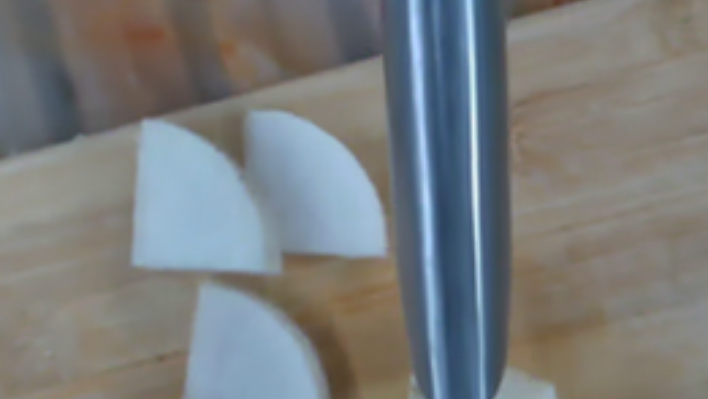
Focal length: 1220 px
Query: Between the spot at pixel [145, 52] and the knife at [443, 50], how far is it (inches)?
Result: 7.3 inches
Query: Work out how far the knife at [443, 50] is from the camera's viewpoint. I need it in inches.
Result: 6.2 inches
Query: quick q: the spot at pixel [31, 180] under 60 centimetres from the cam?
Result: yes
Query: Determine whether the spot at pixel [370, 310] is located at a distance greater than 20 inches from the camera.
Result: no
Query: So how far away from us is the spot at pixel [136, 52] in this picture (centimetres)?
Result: 33.1 centimetres
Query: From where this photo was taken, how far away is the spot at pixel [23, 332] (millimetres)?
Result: 324 millimetres
